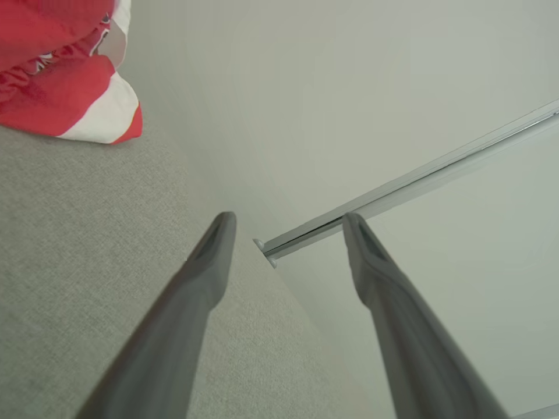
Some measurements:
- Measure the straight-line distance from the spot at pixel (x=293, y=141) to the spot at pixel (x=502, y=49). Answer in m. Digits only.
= 0.485
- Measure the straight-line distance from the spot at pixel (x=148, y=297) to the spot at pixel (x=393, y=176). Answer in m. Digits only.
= 0.608
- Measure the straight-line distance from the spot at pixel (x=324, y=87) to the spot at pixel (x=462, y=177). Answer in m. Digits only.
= 0.401
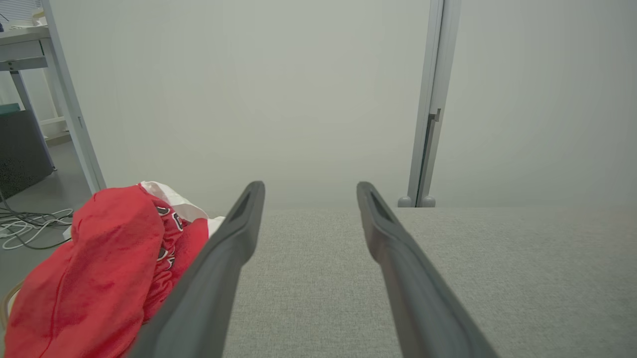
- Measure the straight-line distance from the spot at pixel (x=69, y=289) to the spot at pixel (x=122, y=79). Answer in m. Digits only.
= 0.660
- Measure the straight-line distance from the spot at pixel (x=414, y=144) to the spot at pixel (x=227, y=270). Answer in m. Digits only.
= 0.689
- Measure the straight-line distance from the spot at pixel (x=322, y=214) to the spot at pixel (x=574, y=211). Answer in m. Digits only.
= 0.464
